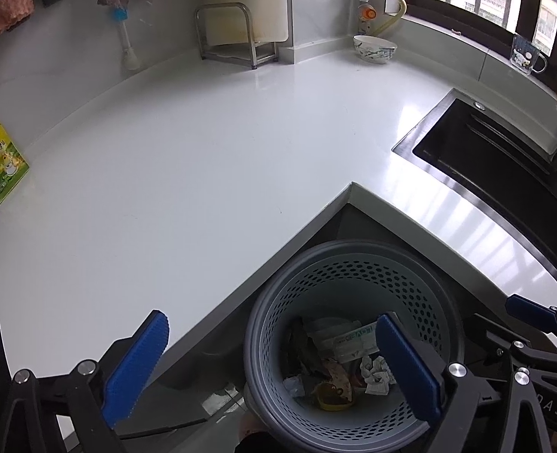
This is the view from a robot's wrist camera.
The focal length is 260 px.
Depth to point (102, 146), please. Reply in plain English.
Point (102, 146) sits about 14.8 inches away.
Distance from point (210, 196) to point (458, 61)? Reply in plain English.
Roughly 28.8 inches.
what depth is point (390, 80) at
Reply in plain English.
Maybe 19.4 inches.
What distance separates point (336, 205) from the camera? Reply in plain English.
Approximately 11.6 inches.
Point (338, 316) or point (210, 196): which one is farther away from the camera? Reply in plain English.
It would be point (338, 316).
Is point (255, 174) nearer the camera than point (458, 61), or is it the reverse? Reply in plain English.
The nearer one is point (255, 174).
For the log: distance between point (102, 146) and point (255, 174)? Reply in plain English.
approx 12.0 inches
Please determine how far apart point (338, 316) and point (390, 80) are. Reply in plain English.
I get 21.0 inches.
